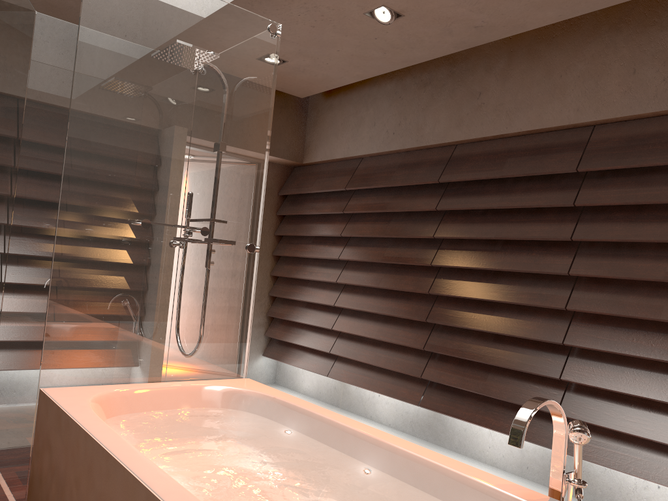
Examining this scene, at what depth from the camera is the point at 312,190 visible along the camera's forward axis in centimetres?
503

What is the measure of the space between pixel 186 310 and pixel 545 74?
2492 mm

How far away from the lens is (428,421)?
13.2 feet

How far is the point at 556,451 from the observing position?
156 centimetres

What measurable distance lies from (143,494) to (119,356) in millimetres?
1107

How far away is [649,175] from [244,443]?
7.80ft

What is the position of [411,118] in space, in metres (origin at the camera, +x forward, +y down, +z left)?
(4.29, -0.98, -0.57)

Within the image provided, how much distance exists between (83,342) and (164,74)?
3.77ft

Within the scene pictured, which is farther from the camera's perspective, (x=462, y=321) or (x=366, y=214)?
(x=366, y=214)

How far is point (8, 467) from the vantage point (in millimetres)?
2653

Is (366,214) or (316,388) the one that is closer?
(366,214)

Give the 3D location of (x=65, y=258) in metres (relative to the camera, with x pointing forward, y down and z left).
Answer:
(2.21, 0.03, 1.03)

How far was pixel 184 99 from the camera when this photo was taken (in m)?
2.49

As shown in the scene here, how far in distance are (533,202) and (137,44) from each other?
226 cm

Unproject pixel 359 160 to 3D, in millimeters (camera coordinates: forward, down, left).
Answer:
(4812, -752, -214)

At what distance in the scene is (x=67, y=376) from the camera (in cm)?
223

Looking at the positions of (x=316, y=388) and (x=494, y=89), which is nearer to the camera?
(x=494, y=89)

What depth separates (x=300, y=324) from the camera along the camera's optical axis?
5.12 meters

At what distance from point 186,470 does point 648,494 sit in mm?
2397

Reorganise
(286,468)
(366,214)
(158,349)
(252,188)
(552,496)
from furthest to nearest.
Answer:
(366,214) > (252,188) > (158,349) > (286,468) > (552,496)

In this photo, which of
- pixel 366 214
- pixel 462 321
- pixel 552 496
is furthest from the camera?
pixel 366 214

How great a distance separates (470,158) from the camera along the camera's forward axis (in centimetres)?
384

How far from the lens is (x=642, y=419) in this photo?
111 inches
